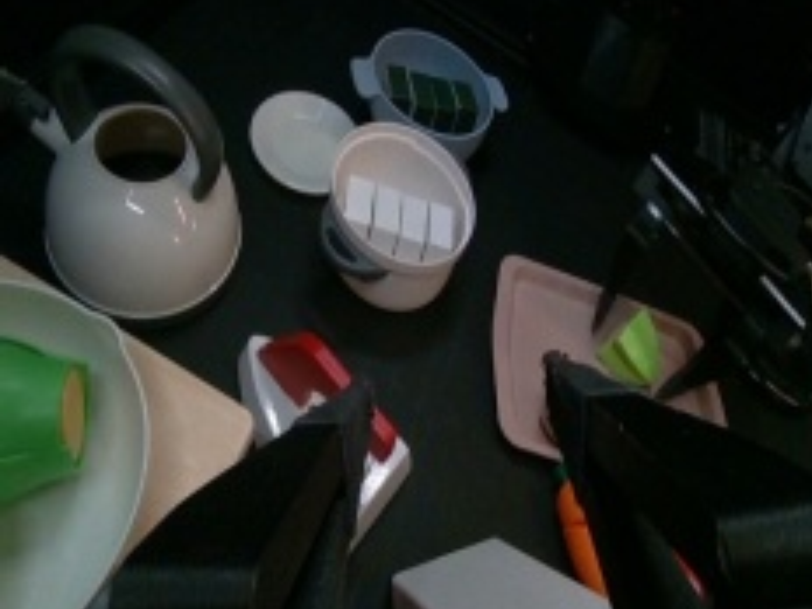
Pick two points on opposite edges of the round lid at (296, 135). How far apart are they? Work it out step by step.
Actual span ≈ 7.9 cm
Edges: (280, 178), (313, 93)
Span in the image = √((313 - 280)² + (178 - 93)²) = 91 px
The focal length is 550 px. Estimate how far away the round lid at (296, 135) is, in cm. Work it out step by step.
Distance from the camera = focal length × actual span / span in the image = 550 × 7.9 / 91 = 47.7 cm
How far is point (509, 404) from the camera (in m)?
0.402
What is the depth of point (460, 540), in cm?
35.3
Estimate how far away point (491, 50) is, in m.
0.635
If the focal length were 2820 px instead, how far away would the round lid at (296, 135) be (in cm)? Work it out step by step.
Distance from the camera = focal length × actual span / span in the image = 2820 × 7.9 / 91 = 244.8 cm
